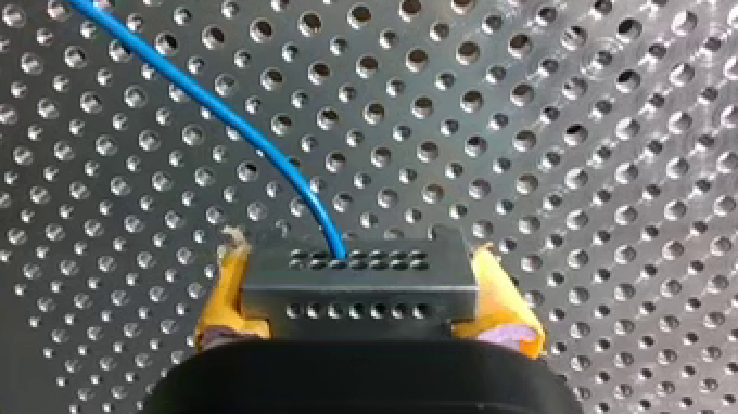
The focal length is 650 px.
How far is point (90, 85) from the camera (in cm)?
27.8
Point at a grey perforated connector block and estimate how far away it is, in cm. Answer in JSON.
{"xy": [393, 291], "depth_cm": 11.9}
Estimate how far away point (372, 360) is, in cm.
8.7
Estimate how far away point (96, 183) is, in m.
0.299
